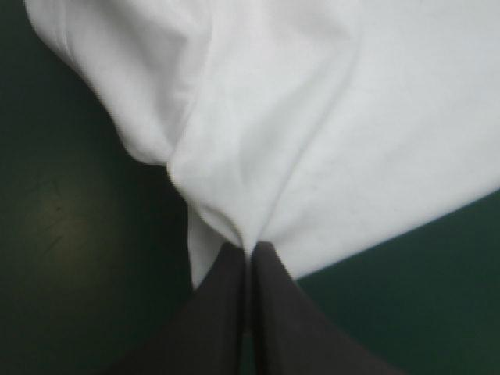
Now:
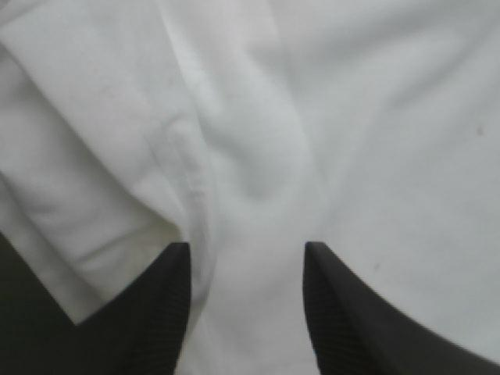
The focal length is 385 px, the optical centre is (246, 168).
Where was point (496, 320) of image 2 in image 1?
out of view
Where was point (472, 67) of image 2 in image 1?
out of view
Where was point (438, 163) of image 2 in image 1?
out of view
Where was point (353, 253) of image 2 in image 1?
[430, 21]
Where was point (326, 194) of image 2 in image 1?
out of view
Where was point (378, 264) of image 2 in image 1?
[456, 39]
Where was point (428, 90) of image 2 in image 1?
out of view
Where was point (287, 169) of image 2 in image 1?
out of view
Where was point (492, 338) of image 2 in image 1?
out of view
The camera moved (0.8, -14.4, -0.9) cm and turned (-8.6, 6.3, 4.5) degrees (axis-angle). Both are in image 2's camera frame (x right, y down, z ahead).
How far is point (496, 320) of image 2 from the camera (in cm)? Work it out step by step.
In image 1: out of view, so can't triangulate
Estimated depth ≈ 21.7 cm
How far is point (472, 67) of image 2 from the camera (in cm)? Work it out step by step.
In image 1: out of view, so can't triangulate
Estimated depth ≈ 17.2 cm
